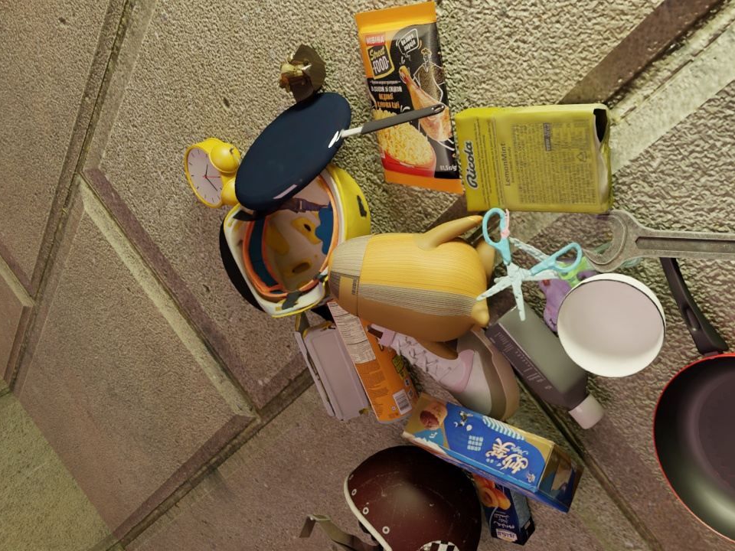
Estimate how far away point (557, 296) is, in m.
0.83
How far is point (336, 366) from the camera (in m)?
1.12
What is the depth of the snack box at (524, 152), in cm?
79.6
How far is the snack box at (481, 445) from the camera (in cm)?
95.9
